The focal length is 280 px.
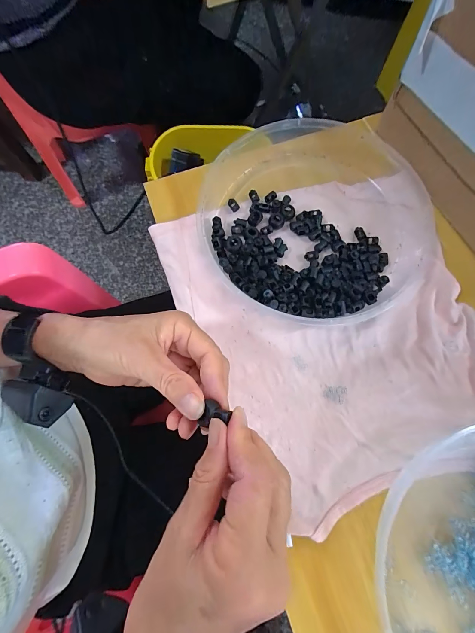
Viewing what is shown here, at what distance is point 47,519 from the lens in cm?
23.0

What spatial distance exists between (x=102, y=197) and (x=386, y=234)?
92.7 cm

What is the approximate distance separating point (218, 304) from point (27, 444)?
0.730ft

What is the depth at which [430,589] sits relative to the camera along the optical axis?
0.229 metres

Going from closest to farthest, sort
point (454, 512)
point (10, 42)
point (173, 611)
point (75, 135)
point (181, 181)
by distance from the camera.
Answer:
point (173, 611) → point (454, 512) → point (181, 181) → point (10, 42) → point (75, 135)

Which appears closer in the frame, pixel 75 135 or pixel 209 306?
pixel 209 306

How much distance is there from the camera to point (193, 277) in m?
0.312

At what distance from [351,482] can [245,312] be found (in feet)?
0.609

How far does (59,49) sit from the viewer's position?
486 mm

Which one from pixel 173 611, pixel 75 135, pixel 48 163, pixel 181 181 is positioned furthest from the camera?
pixel 48 163

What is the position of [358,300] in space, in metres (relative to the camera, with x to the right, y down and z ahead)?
(0.119, -0.016, 0.281)

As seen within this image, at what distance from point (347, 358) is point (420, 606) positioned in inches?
7.89

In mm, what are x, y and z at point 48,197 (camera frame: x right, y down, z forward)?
(-619, -390, 930)

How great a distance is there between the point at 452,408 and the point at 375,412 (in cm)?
7.0

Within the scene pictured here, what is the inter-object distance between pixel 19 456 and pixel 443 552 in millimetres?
369

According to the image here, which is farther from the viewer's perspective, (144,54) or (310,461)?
(144,54)

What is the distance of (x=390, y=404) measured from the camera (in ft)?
0.890

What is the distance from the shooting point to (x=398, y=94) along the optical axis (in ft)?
1.021

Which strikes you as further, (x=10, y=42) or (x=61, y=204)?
(x=61, y=204)

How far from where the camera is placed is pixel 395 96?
0.316m

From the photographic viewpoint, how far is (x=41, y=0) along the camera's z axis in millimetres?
422

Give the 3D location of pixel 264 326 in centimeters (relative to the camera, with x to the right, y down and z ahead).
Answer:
(2.8, 1.1, 29.7)

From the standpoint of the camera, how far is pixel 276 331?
0.968 ft
